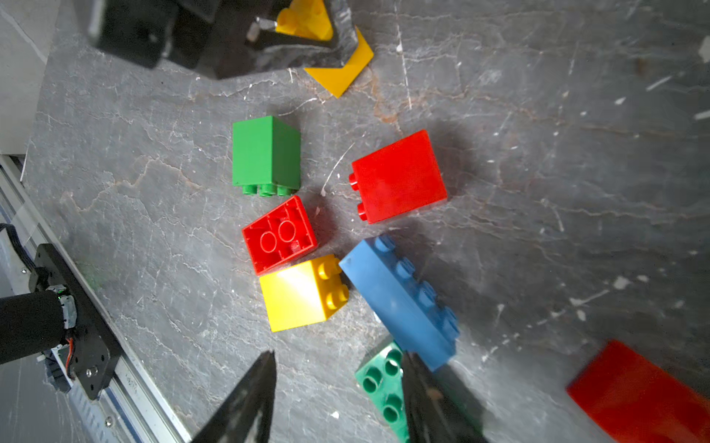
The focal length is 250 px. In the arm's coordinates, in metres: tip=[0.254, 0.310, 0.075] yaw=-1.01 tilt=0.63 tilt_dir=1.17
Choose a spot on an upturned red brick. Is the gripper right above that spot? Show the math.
Upturned red brick: pixel (278, 234)
Where the gripper would land: (383, 314)
Gap right in the picture ≈ -0.064 m
Gap up in the picture ≈ 0.046 m
Picture right, in the arm's axes = (cos(yaw), sin(yaw)) = (cos(-1.01), sin(-1.01)) = (0.532, -0.847)
Picture up, in the arm's axes = (-sin(yaw), cos(yaw)) = (0.847, 0.532)
Move = gap right · picture right + gap up · picture up = -0.064 · (0.532, -0.847) + 0.046 · (0.847, 0.532) = (0.005, 0.079) m
New position = tip + move = (0.254, 0.310) + (0.005, 0.079) = (0.259, 0.389) m
Length of the move = √(0.005² + 0.079²) = 0.079 m
Lined up (within 0.02 m)? 0.079 ≥ 0.02, so no
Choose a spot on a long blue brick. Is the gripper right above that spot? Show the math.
Long blue brick: pixel (400, 298)
Where the gripper would land: (383, 314)
Gap right in the picture ≈ 0.016 m
Gap up in the picture ≈ 0.017 m
Picture right, in the arm's axes = (cos(yaw), sin(yaw)) = (cos(-1.01), sin(-1.01)) = (0.532, -0.847)
Picture up, in the arm's axes = (-sin(yaw), cos(yaw)) = (0.847, 0.532)
Move = gap right · picture right + gap up · picture up = 0.016 · (0.532, -0.847) + 0.017 · (0.847, 0.532) = (0.023, -0.005) m
New position = tip + move = (0.254, 0.310) + (0.023, -0.005) = (0.277, 0.305) m
Length of the move = √(0.023² + (-0.005)²) = 0.024 m
Lined up (within 0.02 m)? 0.024 ≥ 0.02, so no
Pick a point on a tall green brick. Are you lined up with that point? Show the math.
Tall green brick: pixel (265, 154)
Where the gripper would land: (383, 314)
Gap right in the picture ≈ -0.064 m
Gap up in the picture ≈ 0.091 m
Picture right, in the arm's axes = (cos(yaw), sin(yaw)) = (cos(-1.01), sin(-1.01)) = (0.532, -0.847)
Picture up, in the arm's axes = (-sin(yaw), cos(yaw)) = (0.847, 0.532)
Move = gap right · picture right + gap up · picture up = -0.064 · (0.532, -0.847) + 0.091 · (0.847, 0.532) = (0.043, 0.103) m
New position = tip + move = (0.254, 0.310) + (0.043, 0.103) = (0.297, 0.413) m
Length of the move = √(0.043² + 0.103²) = 0.112 m
Lined up (within 0.02 m)? 0.112 ≥ 0.02, so no
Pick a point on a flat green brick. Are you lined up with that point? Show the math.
Flat green brick: pixel (378, 377)
Where the gripper would land: (383, 314)
Gap right in the picture ≈ 0.002 m
Gap up in the picture ≈ -0.025 m
Picture right, in the arm's axes = (cos(yaw), sin(yaw)) = (cos(-1.01), sin(-1.01)) = (0.532, -0.847)
Picture up, in the arm's axes = (-sin(yaw), cos(yaw)) = (0.847, 0.532)
Move = gap right · picture right + gap up · picture up = 0.002 · (0.532, -0.847) + (-0.025) · (0.847, 0.532) = (-0.020, -0.015) m
New position = tip + move = (0.254, 0.310) + (-0.020, -0.015) = (0.234, 0.295) m
Length of the move = √((-0.020)² + (-0.015)²) = 0.025 m
Lined up (within 0.02 m)? 0.025 ≥ 0.02, so no
